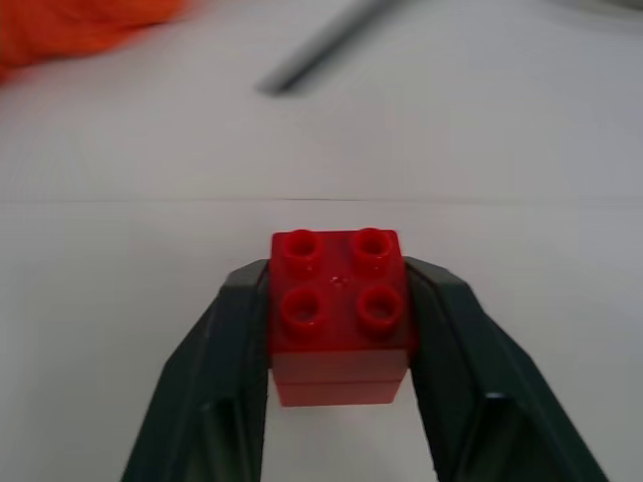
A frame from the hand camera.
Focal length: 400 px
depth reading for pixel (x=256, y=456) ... 6.7 centimeters
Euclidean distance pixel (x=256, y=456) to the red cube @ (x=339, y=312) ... 3.0 centimeters
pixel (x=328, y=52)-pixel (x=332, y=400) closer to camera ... pixel (x=332, y=400)
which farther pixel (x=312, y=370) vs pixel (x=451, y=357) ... pixel (x=312, y=370)
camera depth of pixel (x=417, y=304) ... 7.9 centimeters
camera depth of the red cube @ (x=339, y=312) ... 8.1 centimeters
